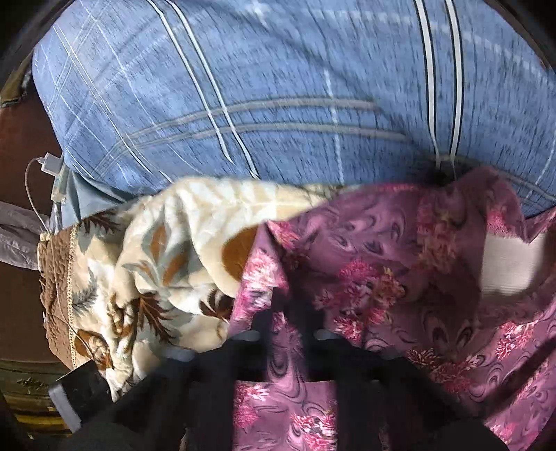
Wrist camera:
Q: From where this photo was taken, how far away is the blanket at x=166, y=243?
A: Roughly 221 mm
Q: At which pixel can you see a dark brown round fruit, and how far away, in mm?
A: Can't see any dark brown round fruit
